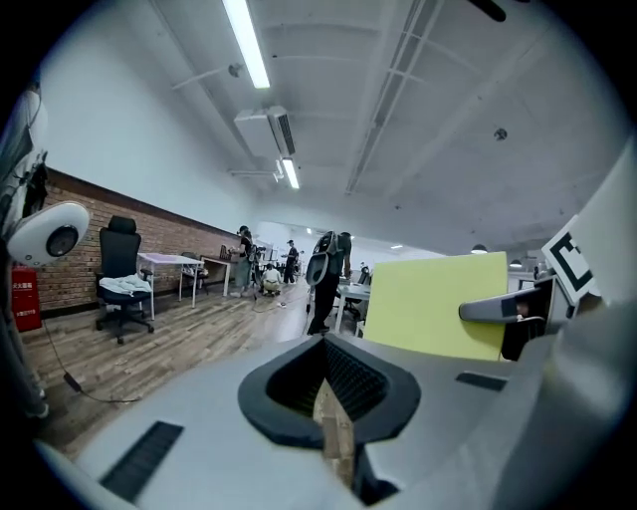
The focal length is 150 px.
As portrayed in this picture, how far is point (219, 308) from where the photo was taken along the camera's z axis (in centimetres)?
214.5

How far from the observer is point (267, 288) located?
3.415m

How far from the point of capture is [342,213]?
4.590 meters

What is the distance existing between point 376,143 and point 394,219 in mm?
2803

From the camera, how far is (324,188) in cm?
437.4

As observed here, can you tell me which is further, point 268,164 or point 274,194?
point 274,194

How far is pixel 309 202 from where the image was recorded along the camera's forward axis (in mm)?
4568

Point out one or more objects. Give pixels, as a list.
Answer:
- folder (438,304)

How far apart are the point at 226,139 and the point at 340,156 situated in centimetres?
239.7

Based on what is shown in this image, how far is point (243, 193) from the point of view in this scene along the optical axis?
12.360 ft

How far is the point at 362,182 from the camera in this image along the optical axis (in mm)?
3915

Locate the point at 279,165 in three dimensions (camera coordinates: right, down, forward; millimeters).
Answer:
(-813, -1768, 2584)

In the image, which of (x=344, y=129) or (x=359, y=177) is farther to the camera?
(x=359, y=177)

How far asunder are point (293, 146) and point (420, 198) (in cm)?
397.8

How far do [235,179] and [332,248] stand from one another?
326.2 centimetres

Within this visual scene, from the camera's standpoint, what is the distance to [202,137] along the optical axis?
185.0 centimetres

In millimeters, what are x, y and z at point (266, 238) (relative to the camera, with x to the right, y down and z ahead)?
(-2042, -694, 5359)
